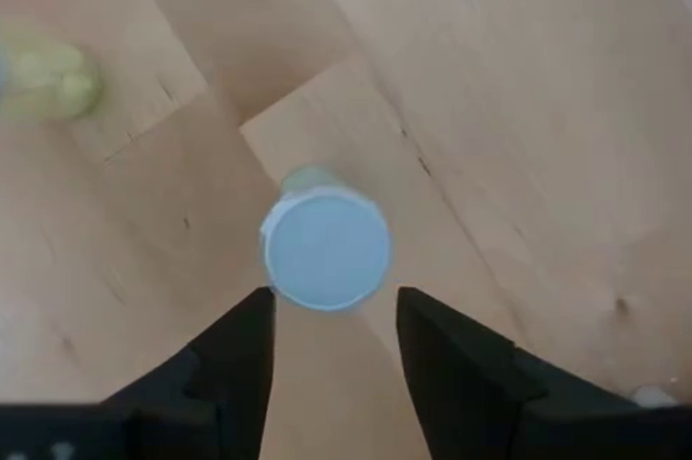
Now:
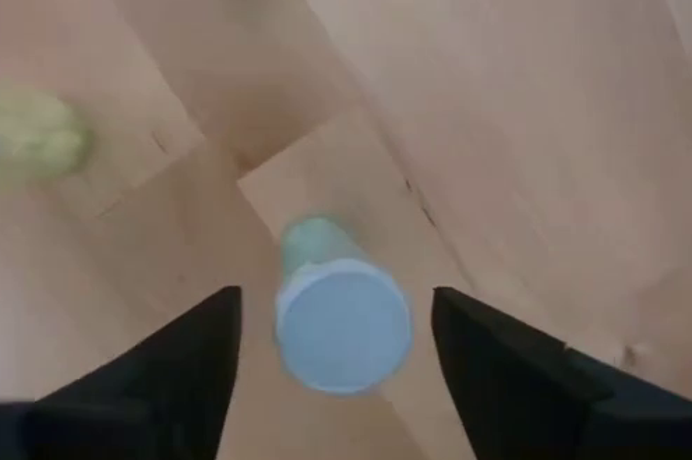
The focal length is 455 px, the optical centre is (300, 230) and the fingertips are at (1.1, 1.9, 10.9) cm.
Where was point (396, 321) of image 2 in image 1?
[376, 245]
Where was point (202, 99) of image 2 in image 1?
[207, 47]
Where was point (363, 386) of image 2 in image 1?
[347, 303]
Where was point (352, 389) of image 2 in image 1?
[337, 306]
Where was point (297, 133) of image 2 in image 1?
[297, 81]
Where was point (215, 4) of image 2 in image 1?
out of view
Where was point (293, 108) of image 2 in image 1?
[293, 57]
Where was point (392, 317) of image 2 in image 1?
[372, 240]
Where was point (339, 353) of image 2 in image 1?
[322, 272]
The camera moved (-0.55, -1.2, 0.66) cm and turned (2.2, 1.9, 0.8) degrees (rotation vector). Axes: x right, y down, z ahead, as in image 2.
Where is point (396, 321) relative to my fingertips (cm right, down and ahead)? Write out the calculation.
Match in image 1: (376, 245)
Lens distortion: small
Without the rotation = (376, 245) rotated by (-2.2, -1.9, -0.8) degrees = (361, 261)
Shift in y = 261 − 321 = -60 px
Pixels from centre = 261 − 230 = 31 px
Depth = (focal length × move down − pixels from centre × move ahead) / shift = (455 × (-1.2) − 31 × 0.66) / (-60) = (-546 − 20.46) / (-60) = -566.46 / (-60) = 9.4 cm
Right of the camera = (x − centre x) × depth / focal length = (396 − 300) × 9.4 / 455 = 2.0 cm
Down from the camera = (y − centre y) × depth / focal length = (321 − 230) × 9.4 / 455 = 1.9 cm
From the fingertips = (right, down, depth) − fingertips = (2.0, 1.9, 9.4) − (1.1, 1.9, 10.9) = (0.9, 0.0, -1.5) cm
Is that point where the fingertips would close? yes
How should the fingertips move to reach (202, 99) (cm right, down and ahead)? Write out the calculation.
Match in image 1: (207, 47)
Lens distortion: small
Without the rotation = (207, 47) rotated by (-2.2, -1.9, -0.8) degrees = (190, 67)
Shift in y = 67 − 99 = -32 px
Pixels from centre = 67 − 230 = -163 px
Depth = (focal length × move down − pixels from centre × move ahead) / shift = (455 × (-1.2) − (-163) × 0.66) / (-32) = (-546 − (-107.58)) / (-32) = -438.42 / (-32) = 13.7 cm
Right of the camera = (x − centre x) × depth / focal length = (202 − 300) × 13.7 / 455 = -3.0 cm
Down from the camera = (y − centre y) × depth / focal length = (99 − 230) × 13.7 / 455 = -3.9 cm
From the fingertips = (right, down, depth) − fingertips = (-3.0, -3.9, 13.7) − (1.1, 1.9, 10.9) = (-4.1, -5.8, 2.8) cm
Is that point where the fingertips would close? no
